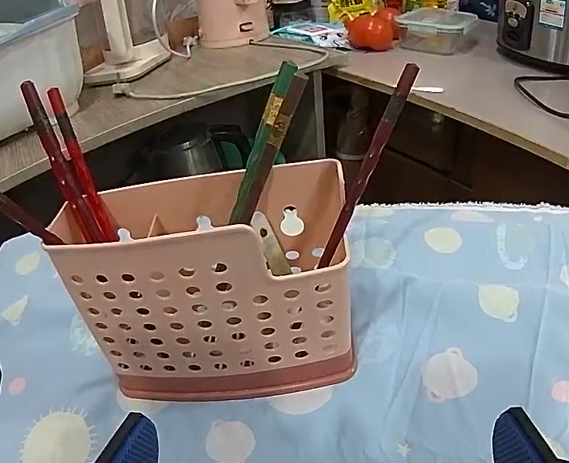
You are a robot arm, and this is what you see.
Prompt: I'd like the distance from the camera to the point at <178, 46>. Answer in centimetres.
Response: Approx. 100.1 centimetres

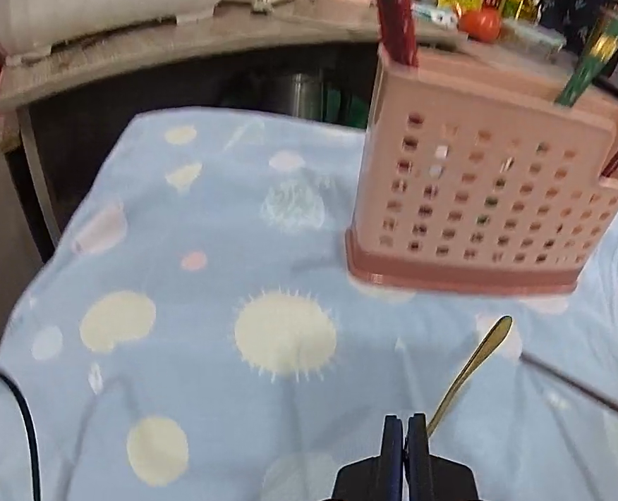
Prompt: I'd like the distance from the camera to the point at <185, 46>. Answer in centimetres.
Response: Approx. 50.0 centimetres

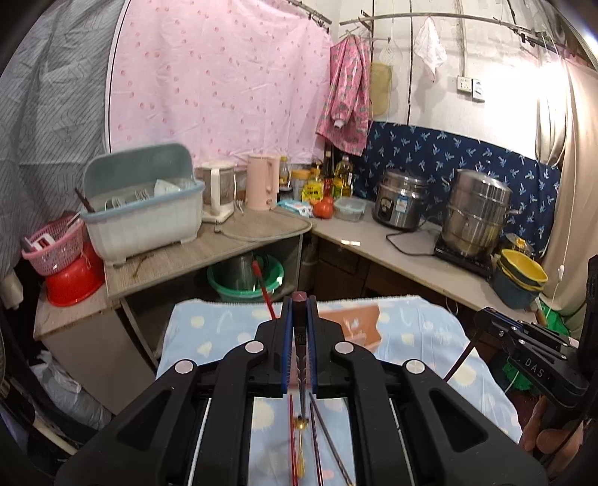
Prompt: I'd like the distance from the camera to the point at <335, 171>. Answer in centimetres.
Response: Approx. 119.8 centimetres

